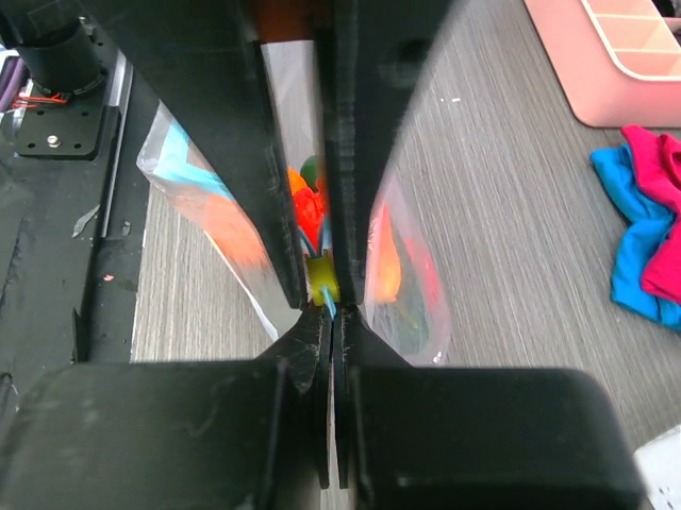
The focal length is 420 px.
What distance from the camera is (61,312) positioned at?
1.089 ft

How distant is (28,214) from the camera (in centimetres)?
36.3

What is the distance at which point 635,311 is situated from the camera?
39.0cm

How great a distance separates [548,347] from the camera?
0.37m

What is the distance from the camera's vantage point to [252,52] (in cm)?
6.7

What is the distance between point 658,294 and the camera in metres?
0.38

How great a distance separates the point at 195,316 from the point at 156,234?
87 mm

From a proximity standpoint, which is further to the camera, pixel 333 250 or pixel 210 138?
pixel 333 250

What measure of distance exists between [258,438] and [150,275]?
35.7 cm

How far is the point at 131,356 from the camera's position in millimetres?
326

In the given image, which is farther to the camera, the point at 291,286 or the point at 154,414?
the point at 291,286

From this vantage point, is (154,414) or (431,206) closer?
(154,414)

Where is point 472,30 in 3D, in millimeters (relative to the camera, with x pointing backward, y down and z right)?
(-552, -300, 175)

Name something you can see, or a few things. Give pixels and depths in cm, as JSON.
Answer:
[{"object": "blue zipper strip", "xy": [330, 306], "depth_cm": 12.6}, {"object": "slider", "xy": [319, 278], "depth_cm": 12.4}]

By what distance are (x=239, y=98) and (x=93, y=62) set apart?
0.44 metres

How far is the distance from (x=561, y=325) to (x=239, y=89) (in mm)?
392

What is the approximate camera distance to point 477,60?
52.8cm

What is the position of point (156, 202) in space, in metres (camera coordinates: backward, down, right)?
(-0.386, -0.049, -0.172)
